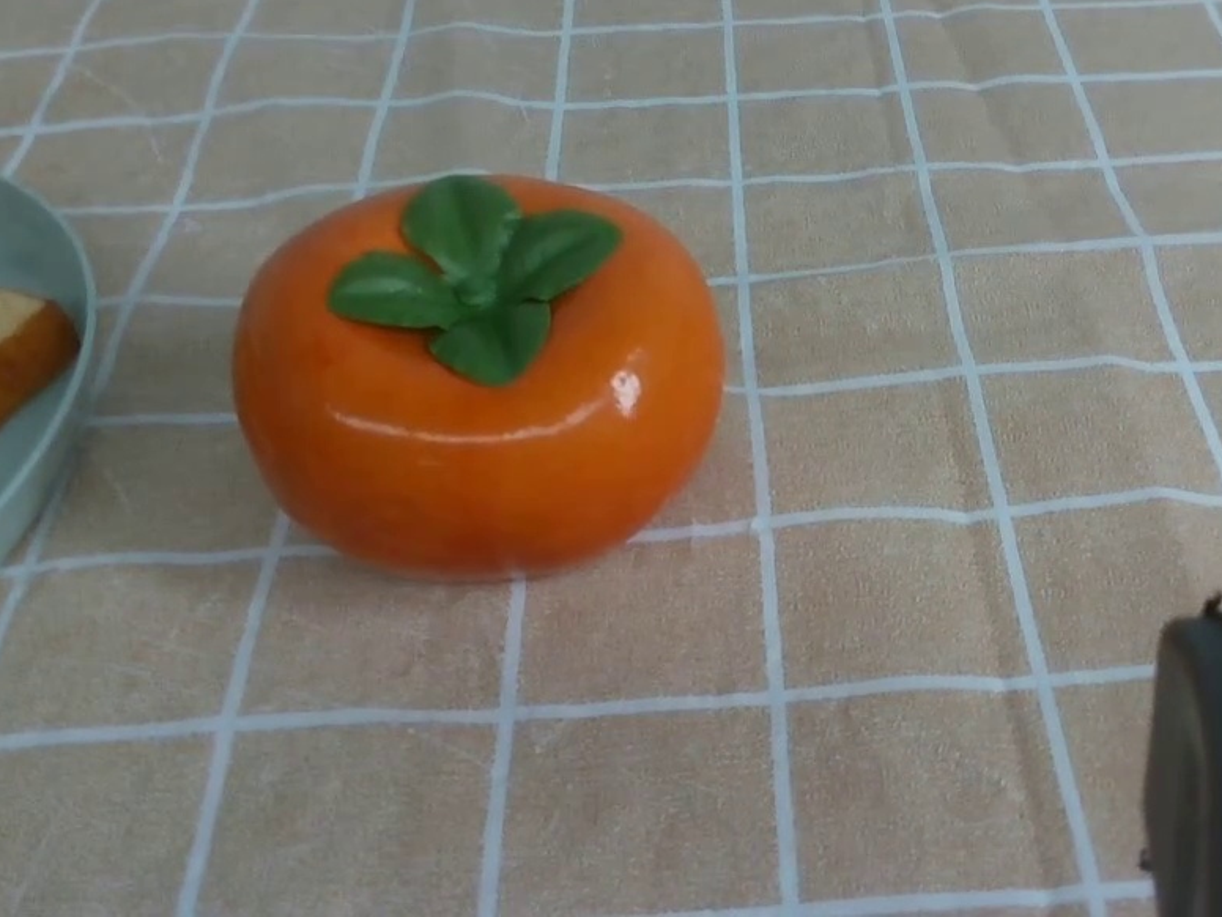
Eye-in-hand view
> What would you say the width of the persimmon at (476, 389) is in cm? Return JSON.
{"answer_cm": 8.7}
> If I'm looking through this camera, how far away is the persimmon at (476, 389) in cm? Return JSON.
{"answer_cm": 24.3}
